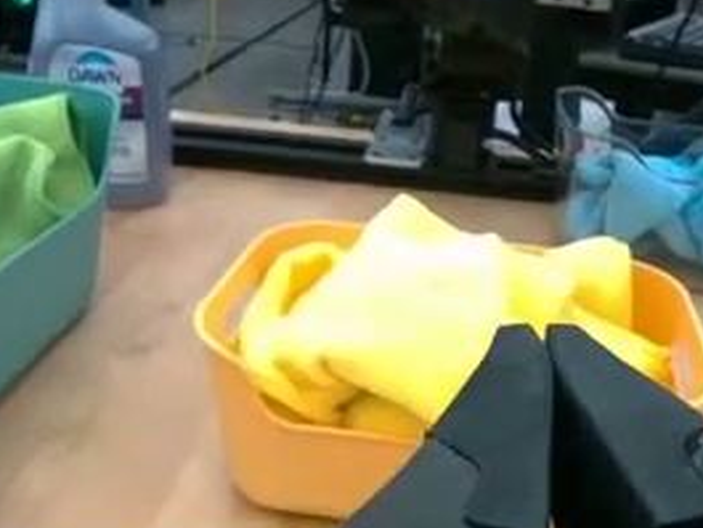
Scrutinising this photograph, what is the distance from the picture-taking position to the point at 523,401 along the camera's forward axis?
0.081 meters

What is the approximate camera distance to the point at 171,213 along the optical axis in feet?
2.237

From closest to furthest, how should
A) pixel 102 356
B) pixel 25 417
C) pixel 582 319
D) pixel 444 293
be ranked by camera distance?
1. pixel 444 293
2. pixel 582 319
3. pixel 25 417
4. pixel 102 356

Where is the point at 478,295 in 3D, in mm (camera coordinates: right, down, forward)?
(48, 12, 319)

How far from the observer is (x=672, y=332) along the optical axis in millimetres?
380

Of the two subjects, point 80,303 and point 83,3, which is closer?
point 80,303

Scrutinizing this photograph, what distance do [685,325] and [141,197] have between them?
1.474ft

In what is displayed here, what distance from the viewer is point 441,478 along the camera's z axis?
2.67 inches

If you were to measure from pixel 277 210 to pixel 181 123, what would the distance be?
0.225 metres

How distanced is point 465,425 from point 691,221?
0.555m

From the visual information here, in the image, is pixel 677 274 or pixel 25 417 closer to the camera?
pixel 25 417

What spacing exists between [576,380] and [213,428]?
1.140ft

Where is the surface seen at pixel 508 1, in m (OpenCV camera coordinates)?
(0.099, -0.166, 0.529)

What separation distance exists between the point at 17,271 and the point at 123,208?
0.932 feet

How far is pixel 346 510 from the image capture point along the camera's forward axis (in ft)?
1.124

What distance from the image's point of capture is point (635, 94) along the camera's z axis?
1.142 meters

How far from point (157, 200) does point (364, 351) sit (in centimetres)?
42.3

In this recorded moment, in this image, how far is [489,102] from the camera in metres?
0.738

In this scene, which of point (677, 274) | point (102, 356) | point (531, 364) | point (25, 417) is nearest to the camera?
point (531, 364)

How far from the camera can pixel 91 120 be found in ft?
1.648

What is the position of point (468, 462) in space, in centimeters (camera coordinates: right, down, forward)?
(1.0, 1.6, 7.0)

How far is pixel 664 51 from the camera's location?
1.104m
